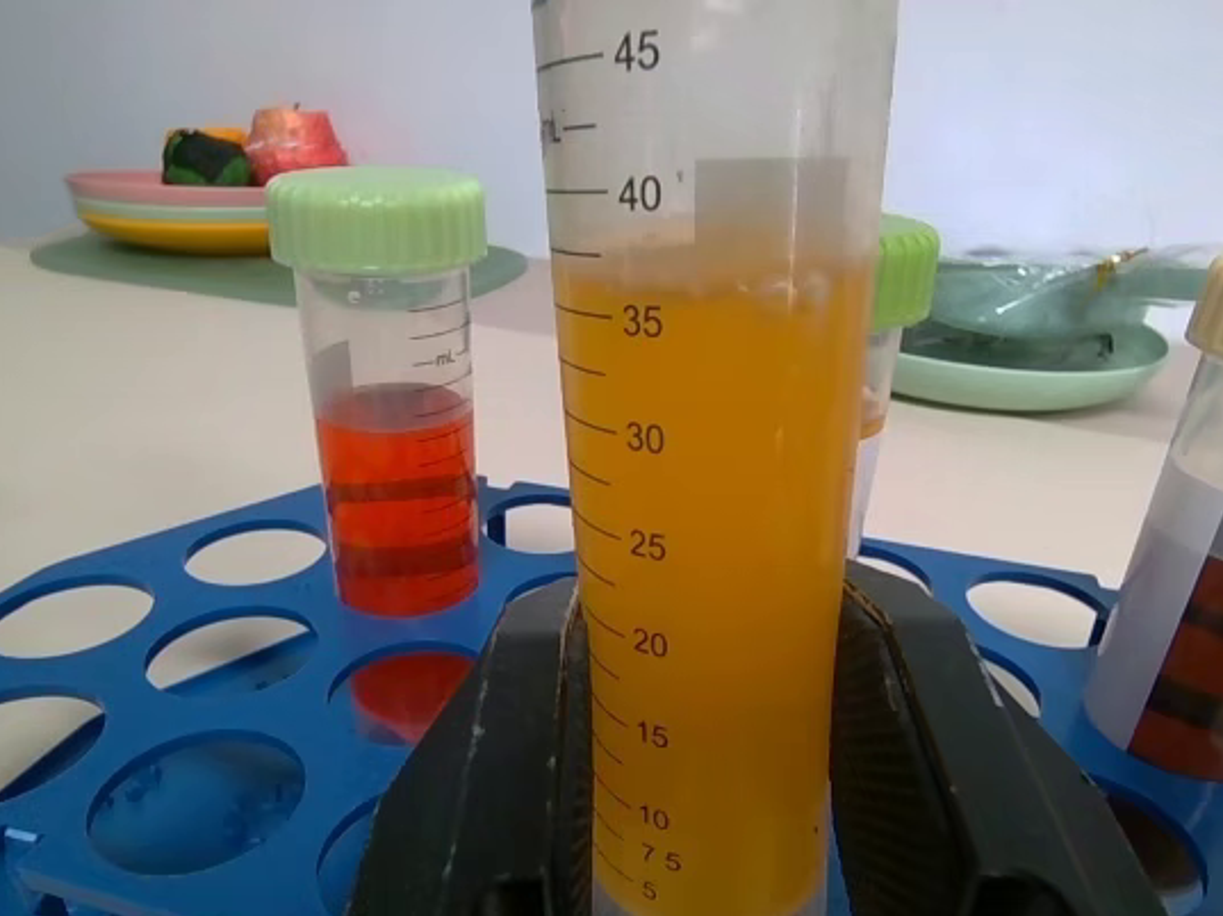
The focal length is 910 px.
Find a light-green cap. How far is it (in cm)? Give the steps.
Location: (374, 222)
Opposite edges: (269, 221), (483, 221)
Size in the image = 483 - 269 = 214 px
Actual size ~ 3.6 cm
Distance = focal length * actual size / size in the image = 910 * 3.6 / 214 = 15.3 cm
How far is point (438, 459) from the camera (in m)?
0.17
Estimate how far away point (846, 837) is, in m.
0.09
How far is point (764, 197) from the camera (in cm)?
6.9
